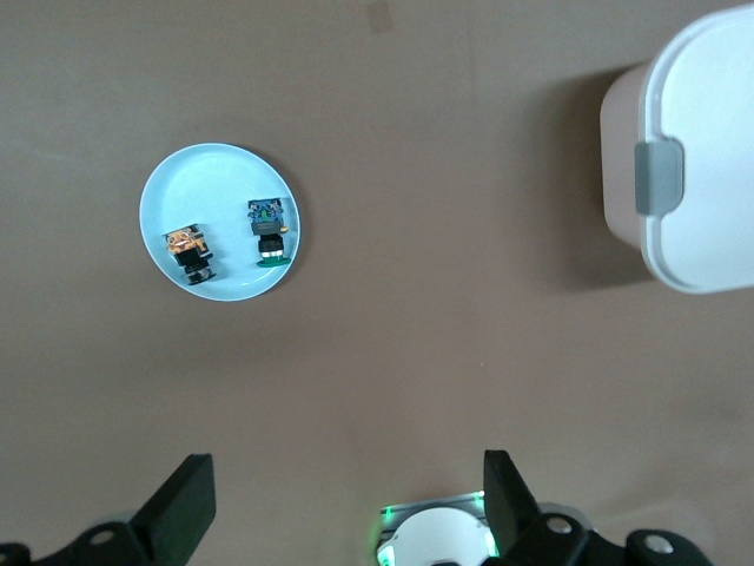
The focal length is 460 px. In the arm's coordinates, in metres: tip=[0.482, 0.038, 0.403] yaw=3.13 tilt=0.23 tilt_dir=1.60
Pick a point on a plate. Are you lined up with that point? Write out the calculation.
Plate: pixel (218, 189)
Where the gripper would land: (367, 234)
Gap right in the image ≈ -0.172 m
Gap up in the image ≈ 0.059 m
Image right, in the arm's axes = (cos(yaw), sin(yaw)) = (cos(3.13), sin(3.13)) = (-1.000, 0.012)
Image up, in the arm's axes = (-sin(yaw), cos(yaw)) = (-0.012, -1.000)
Move = gap right * image right + gap up * image up = -0.172 * (-1.000, 0.012) + 0.059 * (-0.012, -1.000) = (0.171, -0.061) m
Goal = tip + move = (0.482, 0.038) + (0.171, -0.061) = (0.653, -0.023) m
Length of the move = sqrt(0.171^2 + (-0.061)^2) = 0.182 m
Lined up (within 0.02 m)? 0.182 >= 0.02, so no
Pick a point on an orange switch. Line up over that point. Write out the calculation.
Orange switch: pixel (189, 252)
Where the gripper would land: (367, 234)
Gap right in the image ≈ -0.208 m
Gap up in the image ≈ -0.011 m
Image right, in the arm's axes = (cos(yaw), sin(yaw)) = (cos(3.13), sin(3.13)) = (-1.000, 0.012)
Image up, in the arm's axes = (-sin(yaw), cos(yaw)) = (-0.012, -1.000)
Move = gap right * image right + gap up * image up = -0.208 * (-1.000, 0.012) + (-0.011) * (-0.012, -1.000) = (0.208, 0.009) m
Goal = tip + move = (0.482, 0.038) + (0.208, 0.009) = (0.690, 0.047) m
Length of the move = sqrt(0.208^2 + 0.009^2) = 0.208 m
Already lined up (within 0.02 m)? 0.208 >= 0.02, so no
